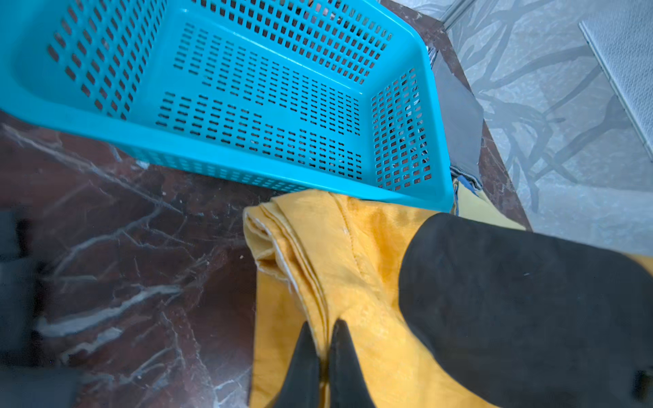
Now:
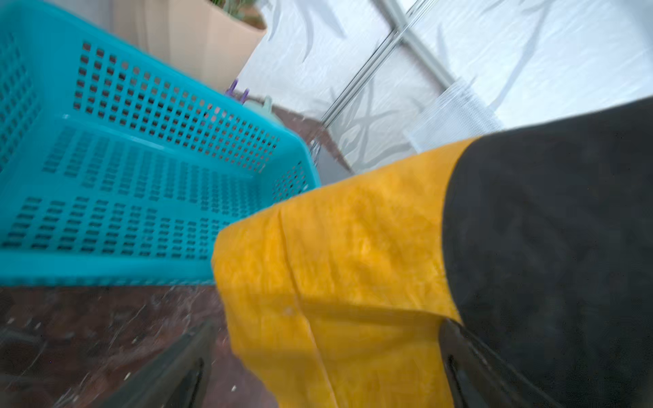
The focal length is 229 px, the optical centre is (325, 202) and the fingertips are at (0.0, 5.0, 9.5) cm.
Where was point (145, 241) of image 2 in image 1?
[252, 145]
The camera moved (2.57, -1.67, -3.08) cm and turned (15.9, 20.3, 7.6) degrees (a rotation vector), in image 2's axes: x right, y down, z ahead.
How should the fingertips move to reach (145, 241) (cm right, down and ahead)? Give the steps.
Same point in image 1: (252, 145)
Lens distortion: small, but non-square pixels can throw off triangulation
Depth ≈ 25.9 cm
Right of the camera ≈ -20.4 cm
Down from the camera ≈ 4.2 cm
From the fingertips = (right, down, depth) − fingertips = (-20.4, 4.2, 25.9) − (0.0, 5.0, 9.5) = (-20.4, -0.8, 16.4) cm
Between the fingers? no
